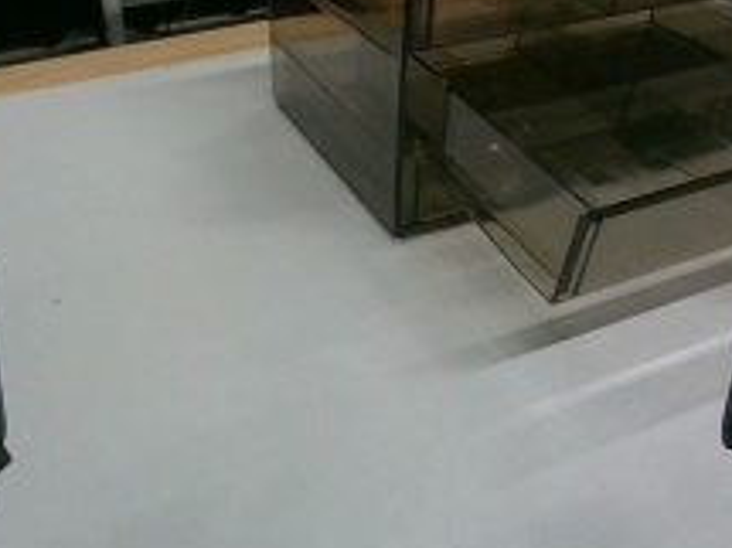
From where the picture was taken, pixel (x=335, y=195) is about 30.0 cm away.
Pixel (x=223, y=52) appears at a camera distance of 45.9 cm.
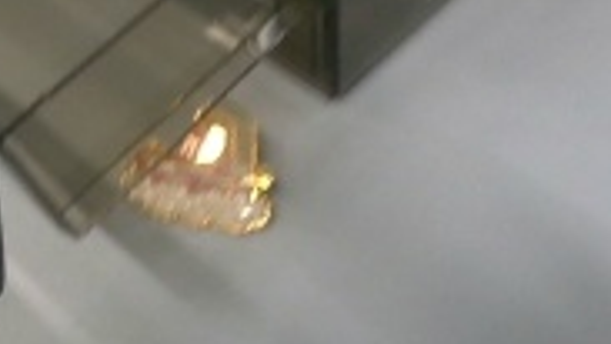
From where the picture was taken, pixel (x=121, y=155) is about 13.6 cm away.
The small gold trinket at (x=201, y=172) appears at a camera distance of 17.0 cm.
